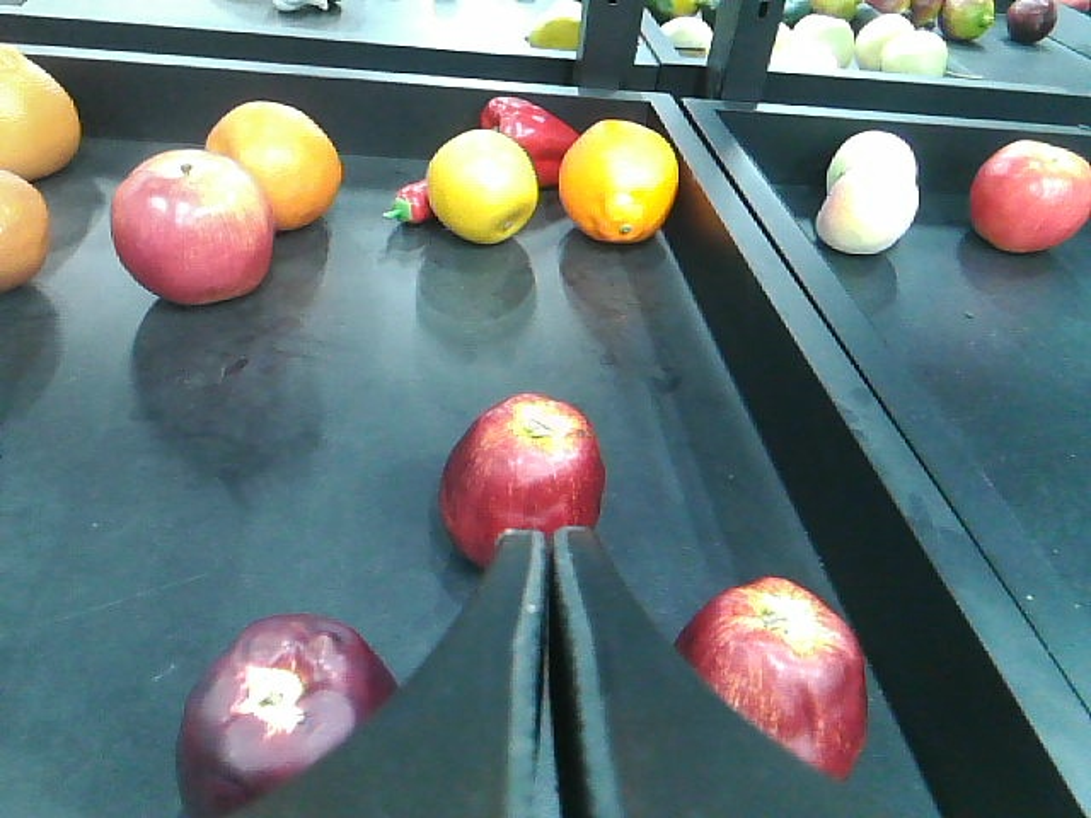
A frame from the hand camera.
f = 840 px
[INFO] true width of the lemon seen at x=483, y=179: 84 mm
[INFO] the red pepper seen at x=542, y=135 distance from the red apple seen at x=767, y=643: 532 mm
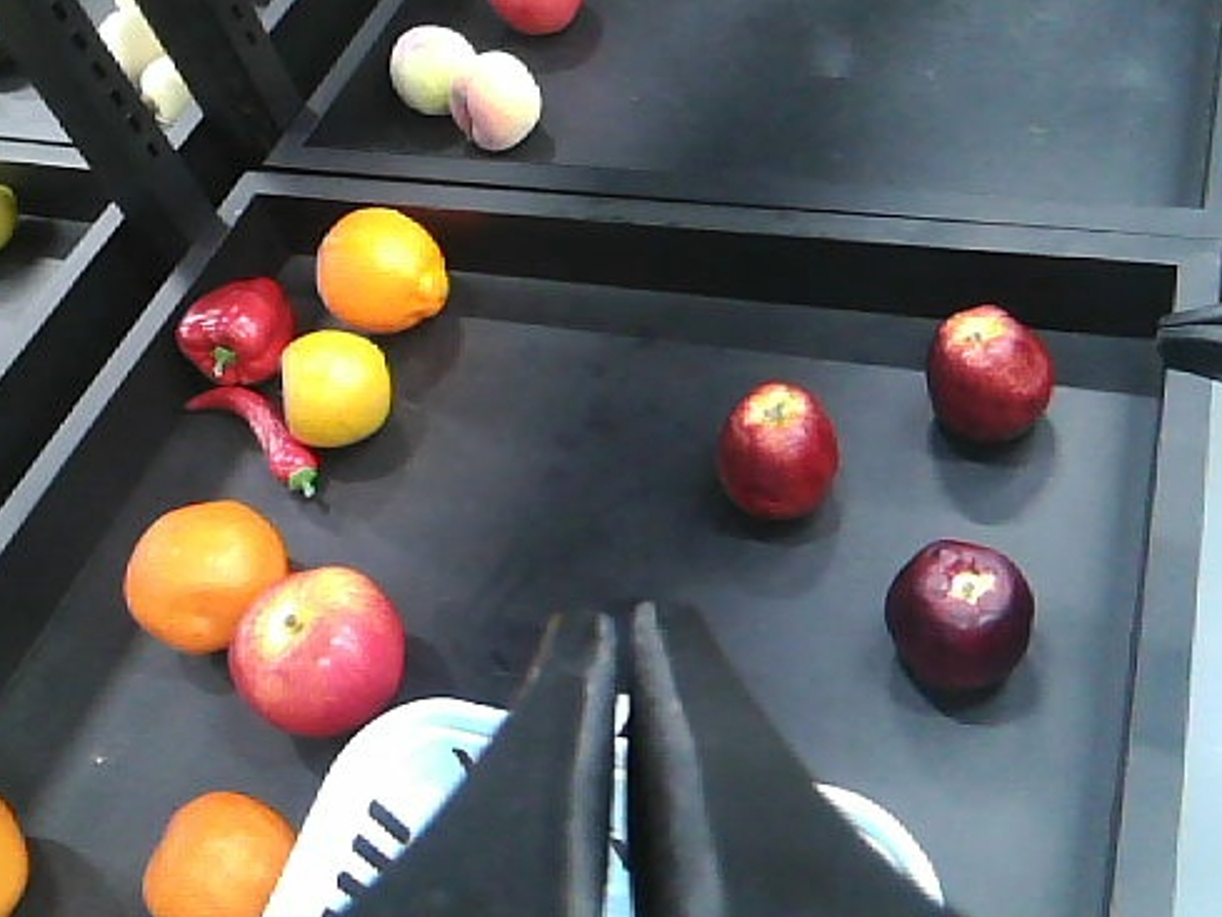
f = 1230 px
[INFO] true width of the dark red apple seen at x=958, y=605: 72 mm
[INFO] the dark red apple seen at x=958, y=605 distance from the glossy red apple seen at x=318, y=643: 353 mm
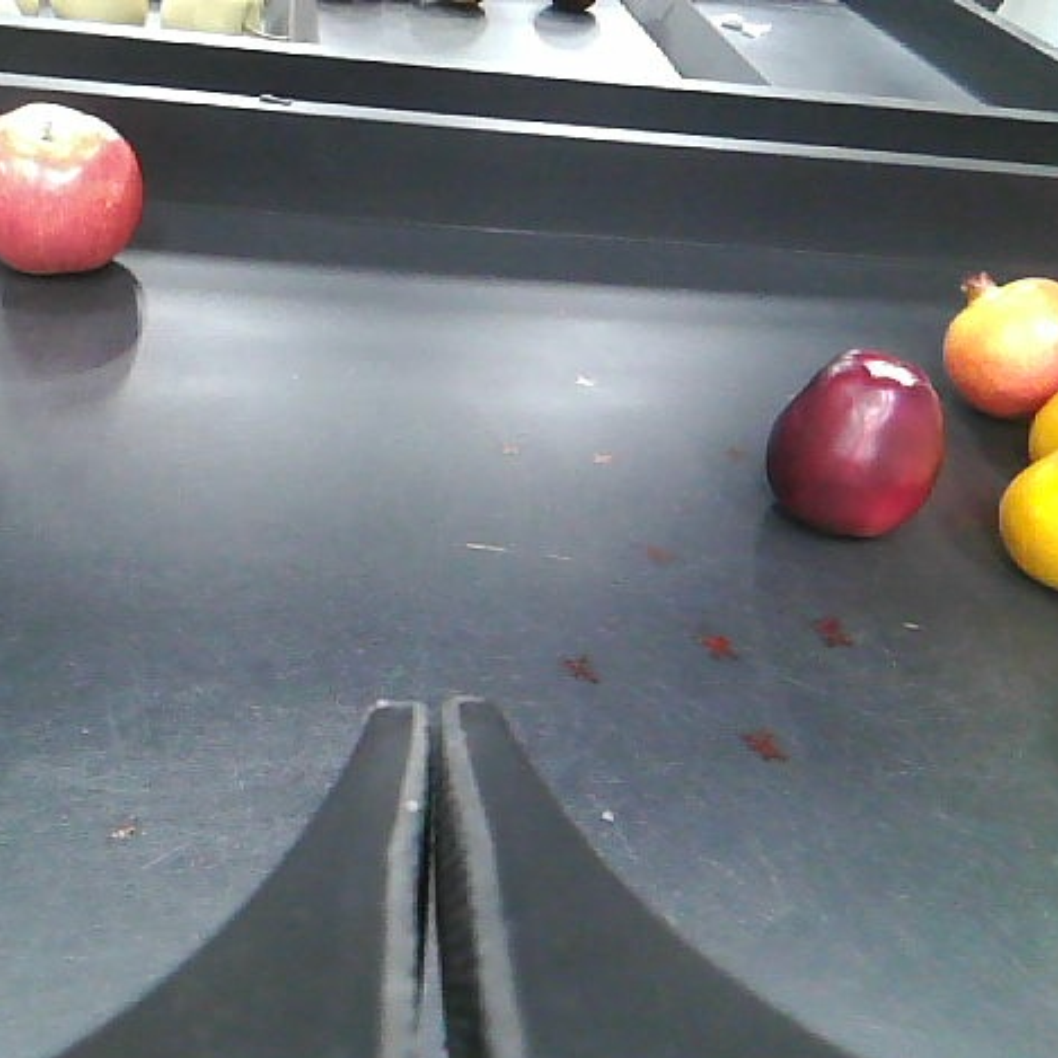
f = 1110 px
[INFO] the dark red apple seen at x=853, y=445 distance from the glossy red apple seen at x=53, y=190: 448 mm
